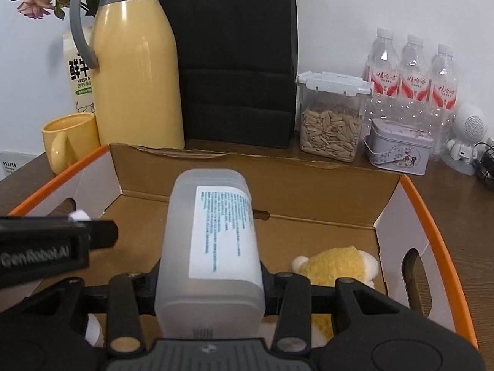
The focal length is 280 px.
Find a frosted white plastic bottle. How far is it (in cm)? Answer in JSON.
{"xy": [210, 290], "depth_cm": 8.6}
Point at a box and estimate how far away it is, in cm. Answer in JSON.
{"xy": [309, 207], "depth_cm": 28.5}
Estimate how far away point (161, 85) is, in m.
0.39
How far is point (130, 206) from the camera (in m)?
0.33
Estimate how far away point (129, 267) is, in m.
0.25
